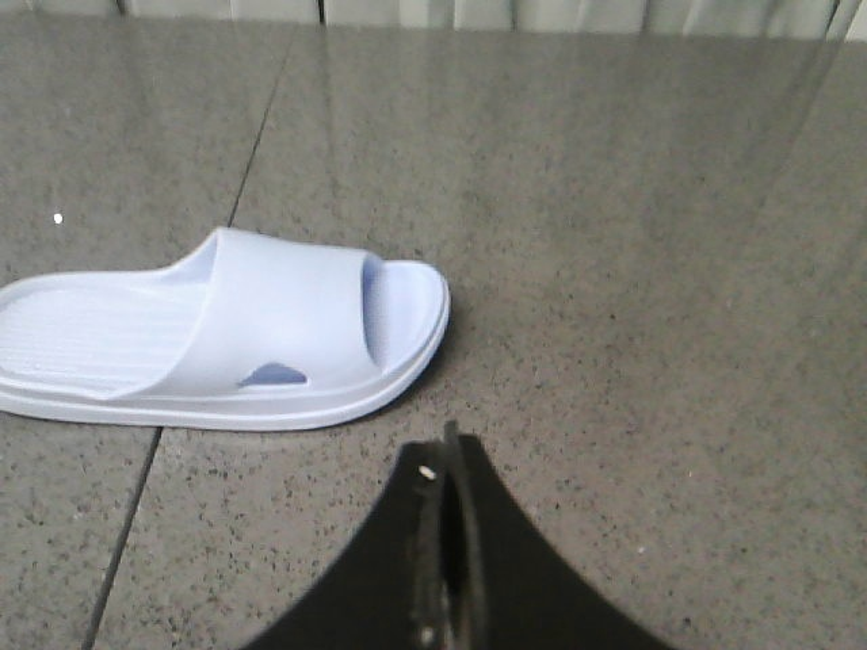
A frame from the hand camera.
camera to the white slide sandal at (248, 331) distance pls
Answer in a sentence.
I'd say 30.7 cm.
